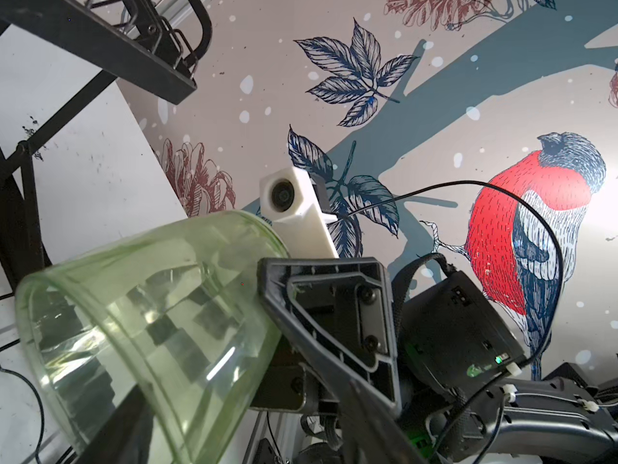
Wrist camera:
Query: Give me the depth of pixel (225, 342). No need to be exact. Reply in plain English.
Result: 0.11 meters, roughly.
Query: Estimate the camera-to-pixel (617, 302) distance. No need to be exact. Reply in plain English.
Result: Roughly 0.65 meters.
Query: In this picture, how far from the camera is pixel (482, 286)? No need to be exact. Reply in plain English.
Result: The camera is 0.67 meters from pixel (482, 286).
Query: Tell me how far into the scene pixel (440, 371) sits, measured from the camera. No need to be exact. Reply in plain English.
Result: That's 0.23 meters.
